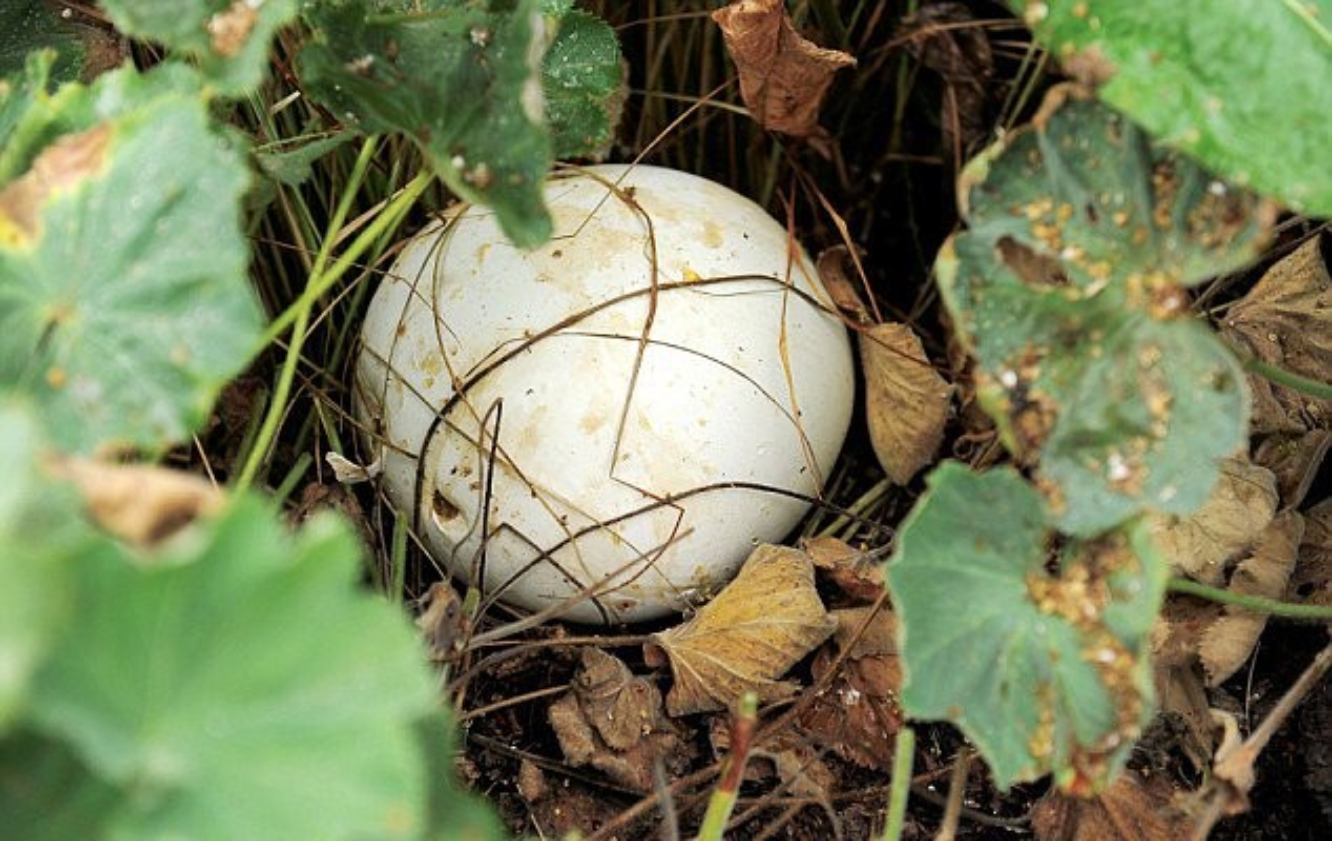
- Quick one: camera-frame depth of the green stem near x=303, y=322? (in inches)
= 40
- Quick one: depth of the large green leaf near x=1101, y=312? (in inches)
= 37
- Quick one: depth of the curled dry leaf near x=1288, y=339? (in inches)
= 46
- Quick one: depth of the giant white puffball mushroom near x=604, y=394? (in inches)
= 43
